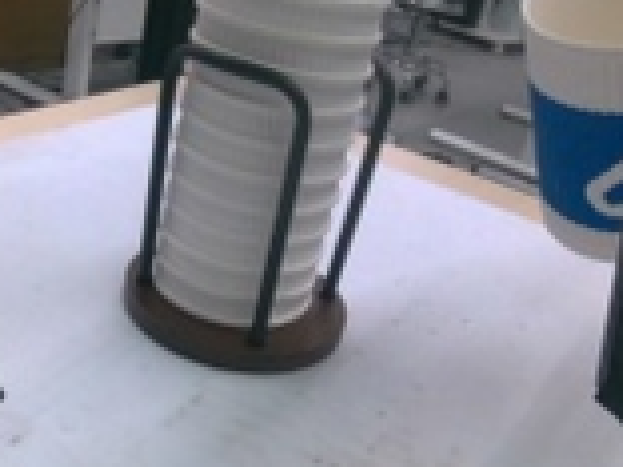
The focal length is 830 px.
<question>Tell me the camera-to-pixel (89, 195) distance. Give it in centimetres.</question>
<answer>48.3</answer>
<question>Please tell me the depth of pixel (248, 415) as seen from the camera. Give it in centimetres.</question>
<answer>32.9</answer>
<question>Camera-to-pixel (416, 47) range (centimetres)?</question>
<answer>409.7</answer>
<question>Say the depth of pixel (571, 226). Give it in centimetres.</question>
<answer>30.8</answer>
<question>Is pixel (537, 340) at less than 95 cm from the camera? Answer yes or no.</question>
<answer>yes</answer>
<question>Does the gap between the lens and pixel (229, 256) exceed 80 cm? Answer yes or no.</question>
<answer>no</answer>
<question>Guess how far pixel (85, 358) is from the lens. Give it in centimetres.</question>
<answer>33.6</answer>
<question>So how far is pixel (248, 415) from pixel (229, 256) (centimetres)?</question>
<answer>6.8</answer>
